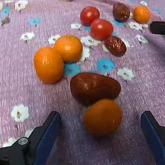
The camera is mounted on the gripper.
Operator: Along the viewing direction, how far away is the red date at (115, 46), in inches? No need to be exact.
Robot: 7
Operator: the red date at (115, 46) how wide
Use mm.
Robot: 29
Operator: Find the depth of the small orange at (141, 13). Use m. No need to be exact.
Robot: 0.23
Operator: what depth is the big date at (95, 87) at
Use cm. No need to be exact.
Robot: 12
